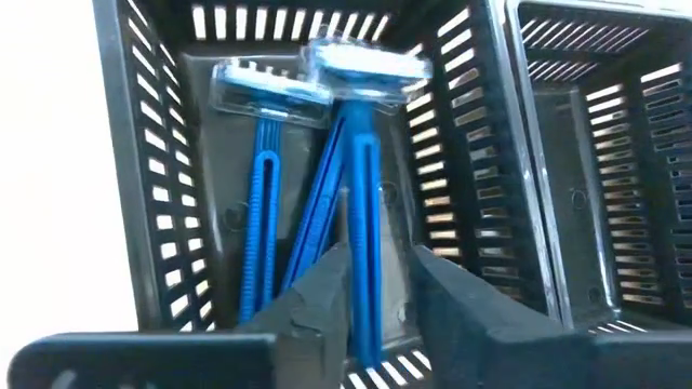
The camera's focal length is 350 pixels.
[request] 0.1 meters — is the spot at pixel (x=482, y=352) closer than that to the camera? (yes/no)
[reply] yes
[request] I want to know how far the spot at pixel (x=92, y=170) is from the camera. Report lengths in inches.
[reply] The camera is 4.6 inches from the spot at pixel (x=92, y=170).
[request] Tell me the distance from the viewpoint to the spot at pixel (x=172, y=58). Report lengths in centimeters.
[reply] Roughly 12.0 centimeters from the viewpoint.
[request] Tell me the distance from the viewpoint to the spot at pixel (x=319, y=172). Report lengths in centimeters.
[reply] The camera is 12.9 centimeters from the spot at pixel (x=319, y=172).
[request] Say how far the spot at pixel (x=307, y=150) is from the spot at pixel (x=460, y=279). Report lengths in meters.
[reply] Looks like 0.081 meters.
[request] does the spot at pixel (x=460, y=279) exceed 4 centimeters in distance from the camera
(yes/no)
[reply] yes
